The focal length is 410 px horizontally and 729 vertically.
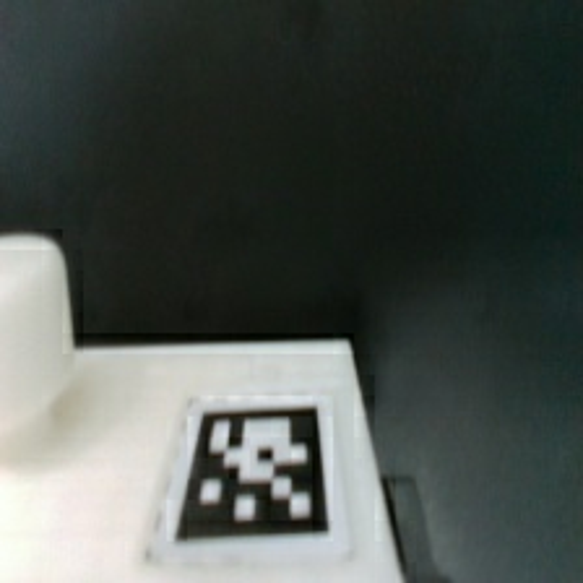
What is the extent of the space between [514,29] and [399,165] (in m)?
0.028

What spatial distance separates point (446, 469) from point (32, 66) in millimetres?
108

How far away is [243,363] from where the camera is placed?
0.091 metres

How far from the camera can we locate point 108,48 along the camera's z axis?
8.7 centimetres

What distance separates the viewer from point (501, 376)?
0.099 metres

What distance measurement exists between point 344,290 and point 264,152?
26mm

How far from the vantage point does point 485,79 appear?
89 mm

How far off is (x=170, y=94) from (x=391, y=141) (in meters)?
0.049

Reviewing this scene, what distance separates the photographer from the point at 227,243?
94 millimetres

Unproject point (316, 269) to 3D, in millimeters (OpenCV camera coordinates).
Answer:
(5, -2, 95)

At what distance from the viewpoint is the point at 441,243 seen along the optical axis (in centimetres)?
9.4

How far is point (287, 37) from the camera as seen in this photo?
0.287 feet

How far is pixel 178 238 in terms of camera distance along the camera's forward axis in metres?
0.093

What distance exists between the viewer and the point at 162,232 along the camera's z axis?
0.305 ft

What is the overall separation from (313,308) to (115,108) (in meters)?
0.050

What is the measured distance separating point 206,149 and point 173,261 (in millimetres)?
17

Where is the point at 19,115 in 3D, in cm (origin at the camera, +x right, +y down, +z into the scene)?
(-6.0, -2.1, 8.9)

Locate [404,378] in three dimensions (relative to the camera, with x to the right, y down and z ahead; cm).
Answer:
(2.6, 1.2, 9.9)
